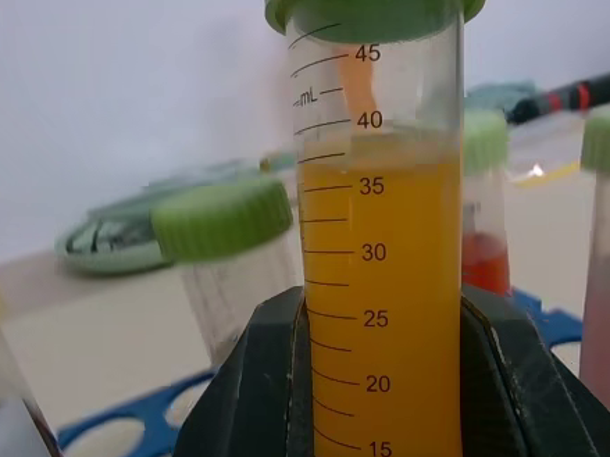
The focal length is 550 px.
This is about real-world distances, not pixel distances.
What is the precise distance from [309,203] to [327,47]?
0.90 inches

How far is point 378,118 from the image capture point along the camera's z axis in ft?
0.25

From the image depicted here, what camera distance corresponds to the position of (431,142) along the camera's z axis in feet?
0.26

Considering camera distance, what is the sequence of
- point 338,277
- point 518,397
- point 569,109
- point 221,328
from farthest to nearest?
point 569,109 → point 221,328 → point 338,277 → point 518,397

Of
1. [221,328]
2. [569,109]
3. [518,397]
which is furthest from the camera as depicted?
[569,109]

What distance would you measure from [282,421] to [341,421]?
26mm

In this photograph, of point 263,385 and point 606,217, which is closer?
point 263,385

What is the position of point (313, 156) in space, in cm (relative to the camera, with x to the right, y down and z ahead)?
(0.1, -1.1, 8.3)

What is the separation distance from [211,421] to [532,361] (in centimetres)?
4.0

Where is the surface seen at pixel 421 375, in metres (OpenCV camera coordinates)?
(0.018, 0.022, 0.081)

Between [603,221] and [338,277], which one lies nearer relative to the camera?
[338,277]

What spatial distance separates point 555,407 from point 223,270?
0.299 feet

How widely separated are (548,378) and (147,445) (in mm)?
142

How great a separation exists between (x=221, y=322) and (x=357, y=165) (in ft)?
0.26

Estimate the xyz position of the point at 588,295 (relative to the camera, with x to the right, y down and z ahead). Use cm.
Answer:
(6.4, 1.5, 12.0)

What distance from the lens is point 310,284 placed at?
88 mm

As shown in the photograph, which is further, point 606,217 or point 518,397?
point 606,217

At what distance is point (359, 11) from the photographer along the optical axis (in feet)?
0.25

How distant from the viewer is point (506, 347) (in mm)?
71

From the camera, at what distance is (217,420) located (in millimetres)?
64

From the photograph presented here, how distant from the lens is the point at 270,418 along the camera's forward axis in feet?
0.20

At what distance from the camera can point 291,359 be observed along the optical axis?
0.239 ft

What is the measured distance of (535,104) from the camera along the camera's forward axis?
25.73 inches
